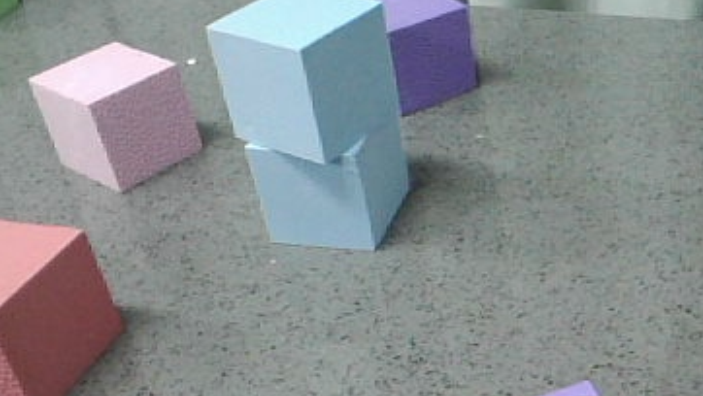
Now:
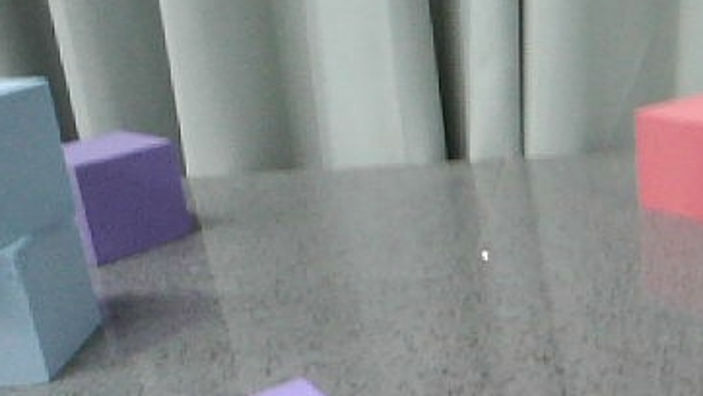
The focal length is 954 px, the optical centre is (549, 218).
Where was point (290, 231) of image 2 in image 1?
[560, 100]
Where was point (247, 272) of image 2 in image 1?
[523, 148]
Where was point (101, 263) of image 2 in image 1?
[405, 114]
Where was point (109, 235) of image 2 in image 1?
[411, 90]
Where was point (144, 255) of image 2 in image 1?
[437, 108]
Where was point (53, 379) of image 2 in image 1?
[377, 248]
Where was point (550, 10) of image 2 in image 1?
out of view
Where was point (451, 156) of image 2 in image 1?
out of view
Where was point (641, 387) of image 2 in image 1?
out of view
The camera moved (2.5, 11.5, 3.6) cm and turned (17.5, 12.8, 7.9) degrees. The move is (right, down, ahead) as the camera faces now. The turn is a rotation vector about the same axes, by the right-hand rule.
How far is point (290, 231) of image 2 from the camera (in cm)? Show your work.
Same point in image 1: (560, 100)
Lens distortion: small
With the camera's turn undone = (560, 100) rotated by (-17.5, -12.8, -7.9) degrees = (346, 410)
Disparity in y = 410 - 231 = 179 px
Pixels from centre = 410 - 218 = 192 px
Depth = (focal length * move down - pixels from centre * move ahead) / disparity = (954 * 11.5 - 192 * 3.6) / 179 = (10971 - 691.2) / 179 = 10279.8 / 179 = 57.4 cm
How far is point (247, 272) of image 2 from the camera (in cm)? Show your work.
Same point in image 1: (523, 148)
Lens distortion: small
With the camera's turn undone = (523, 148) rotated by (-17.5, -12.8, -7.9) degrees = (311, 467)
Disparity in y = 467 - 272 = 195 px
Pixels from centre = 467 - 218 = 249 px
Depth = (focal length * move down - pixels from centre * move ahead) / disparity = (954 * 11.5 - 249 * 3.6) / 195 = (10971 - 896.4) / 195 = 10074.6 / 195 = 51.7 cm
